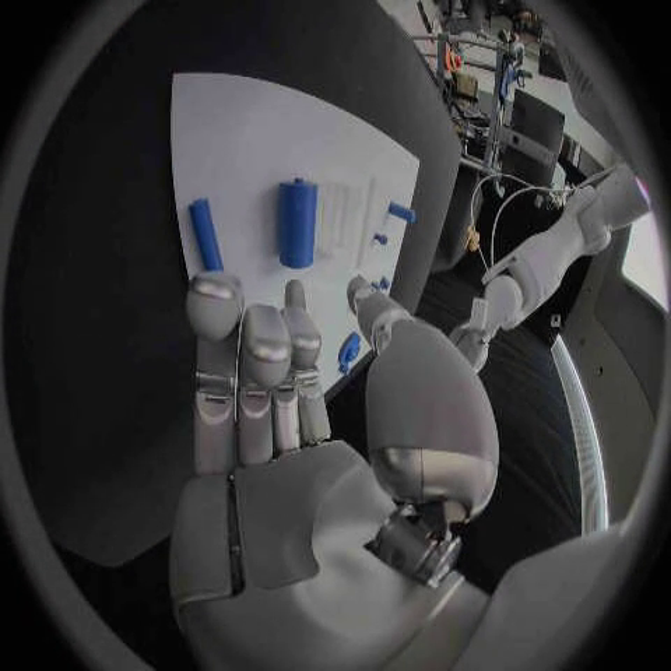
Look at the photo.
What distance is the spot at column 478, row 355 from the camera at?
A) 14.0cm
B) 6.6cm
C) 29.8cm
-> C
Does the cylinder at column 297, row 221 sit beyond the 9cm mark from the camera?
A) Yes
B) No
-> A
distance from camera to the spot at column 295, row 262?
A) 7.4cm
B) 15.8cm
C) 33.7cm
-> B
